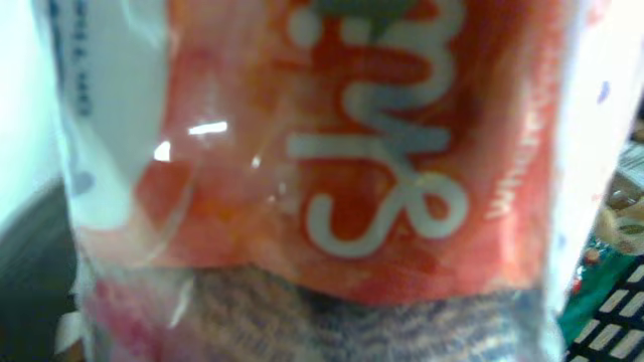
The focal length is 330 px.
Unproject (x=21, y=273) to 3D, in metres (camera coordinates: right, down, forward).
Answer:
(-0.153, 0.046, 0.165)

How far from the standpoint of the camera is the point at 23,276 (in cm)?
16.6

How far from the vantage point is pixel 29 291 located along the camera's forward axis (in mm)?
168

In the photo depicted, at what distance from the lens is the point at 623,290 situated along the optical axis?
0.271 metres

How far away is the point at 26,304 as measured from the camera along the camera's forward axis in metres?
0.167

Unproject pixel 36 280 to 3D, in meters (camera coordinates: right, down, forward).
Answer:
(-0.150, 0.052, 0.170)

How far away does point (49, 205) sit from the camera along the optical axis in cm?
16.7

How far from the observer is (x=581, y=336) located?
0.259m

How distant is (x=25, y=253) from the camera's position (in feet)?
0.541

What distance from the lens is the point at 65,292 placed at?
0.181 meters

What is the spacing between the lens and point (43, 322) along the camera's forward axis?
0.171 m
